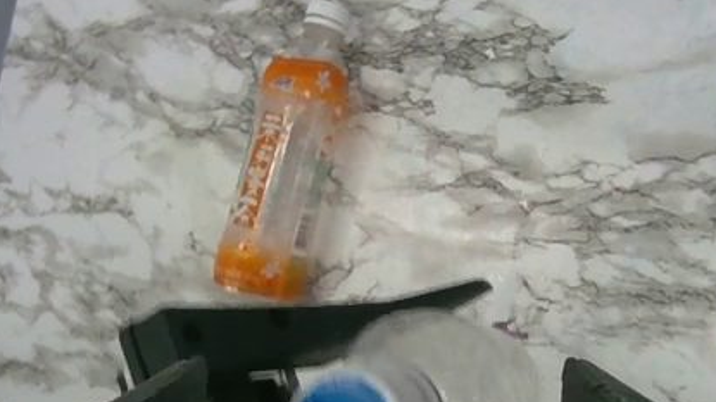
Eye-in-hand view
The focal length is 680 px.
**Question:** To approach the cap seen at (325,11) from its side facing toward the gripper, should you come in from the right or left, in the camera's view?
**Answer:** right

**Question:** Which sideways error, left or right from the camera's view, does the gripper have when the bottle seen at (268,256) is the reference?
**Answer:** right

